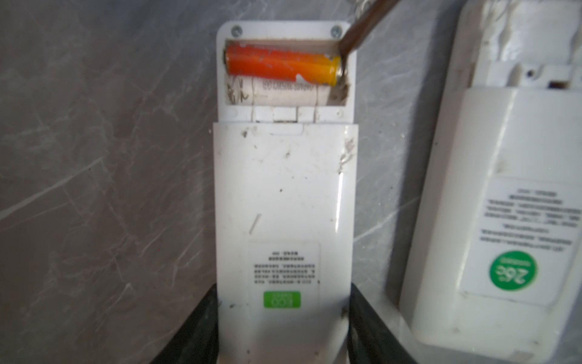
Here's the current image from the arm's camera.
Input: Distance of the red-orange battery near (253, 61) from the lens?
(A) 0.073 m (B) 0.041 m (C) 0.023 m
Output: A
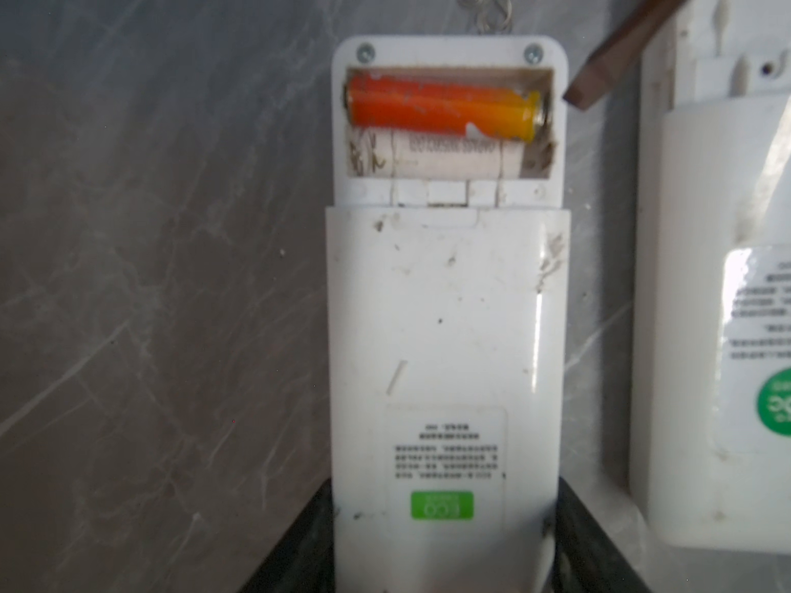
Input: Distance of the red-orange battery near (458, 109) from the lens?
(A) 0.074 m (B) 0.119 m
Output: A
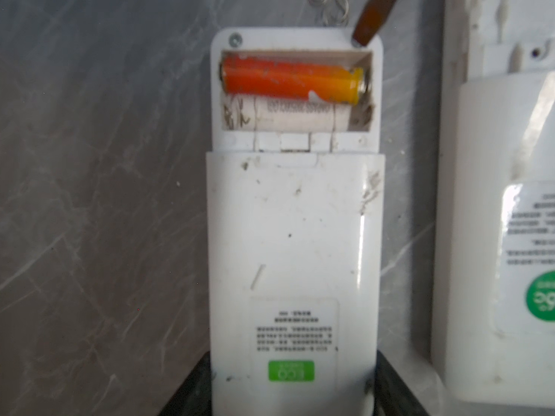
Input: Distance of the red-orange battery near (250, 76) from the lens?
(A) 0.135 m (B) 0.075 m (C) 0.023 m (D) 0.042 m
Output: B
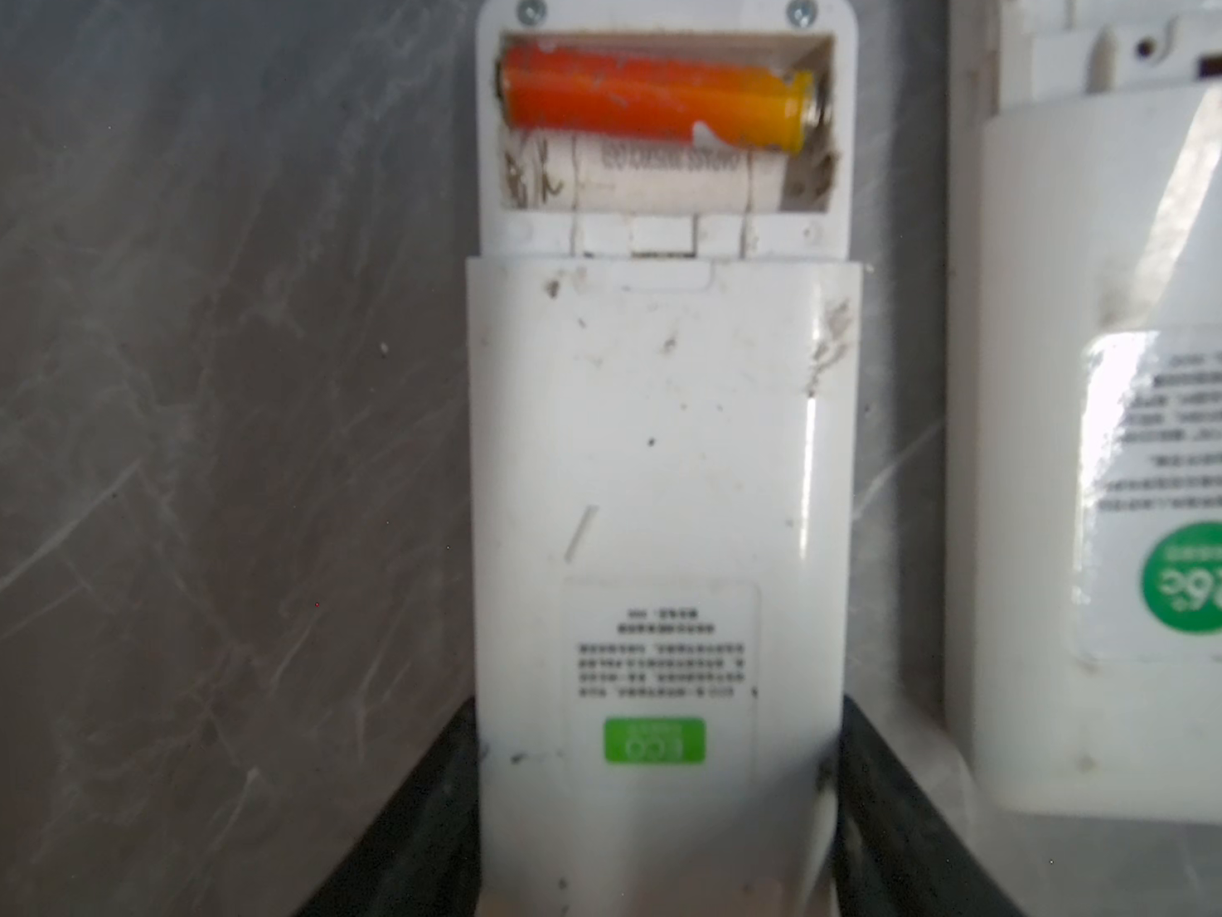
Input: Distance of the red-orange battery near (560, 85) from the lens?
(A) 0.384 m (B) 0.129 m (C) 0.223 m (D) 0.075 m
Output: D
